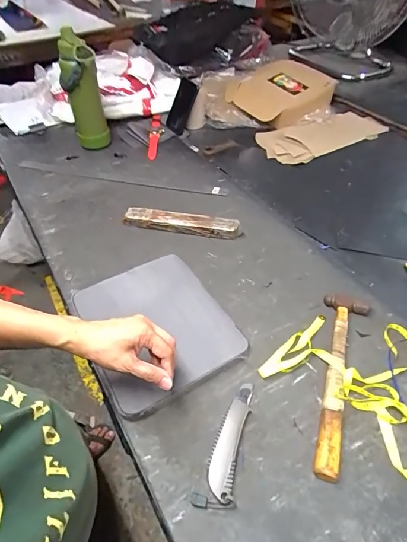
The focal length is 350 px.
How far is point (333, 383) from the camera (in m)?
0.516
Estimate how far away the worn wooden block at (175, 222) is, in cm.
78.5
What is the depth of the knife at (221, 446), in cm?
46.2
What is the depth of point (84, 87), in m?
0.967
